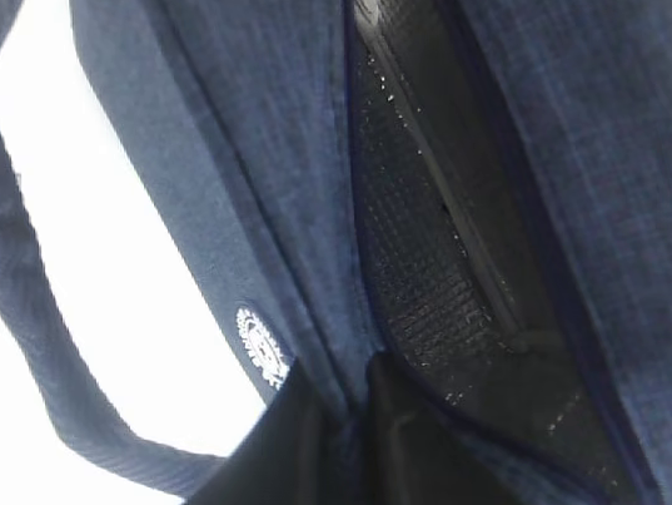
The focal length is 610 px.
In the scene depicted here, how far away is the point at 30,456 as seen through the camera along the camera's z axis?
27.8cm

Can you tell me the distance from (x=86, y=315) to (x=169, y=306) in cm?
3.6

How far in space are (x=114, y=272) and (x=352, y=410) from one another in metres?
0.214

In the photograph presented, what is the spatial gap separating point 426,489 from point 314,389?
0.031 metres

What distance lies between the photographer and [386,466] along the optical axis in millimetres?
84

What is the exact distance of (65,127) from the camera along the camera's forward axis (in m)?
0.282

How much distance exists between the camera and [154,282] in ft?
0.946

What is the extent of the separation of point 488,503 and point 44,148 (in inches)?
10.54

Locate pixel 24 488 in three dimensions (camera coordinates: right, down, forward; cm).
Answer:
(-13.7, 10.4, 27.7)

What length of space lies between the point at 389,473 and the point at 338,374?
0.071 ft

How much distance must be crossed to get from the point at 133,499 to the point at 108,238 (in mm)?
119

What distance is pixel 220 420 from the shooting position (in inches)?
11.45

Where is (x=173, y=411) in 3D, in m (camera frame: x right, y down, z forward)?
(-0.075, 0.073, 0.288)

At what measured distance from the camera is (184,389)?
0.947 ft

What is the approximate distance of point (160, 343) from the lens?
28.7cm

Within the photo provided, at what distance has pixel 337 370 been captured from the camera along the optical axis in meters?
0.099

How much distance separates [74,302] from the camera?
28.2 centimetres

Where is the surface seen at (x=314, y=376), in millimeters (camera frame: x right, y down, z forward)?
(-4, 21, 103)
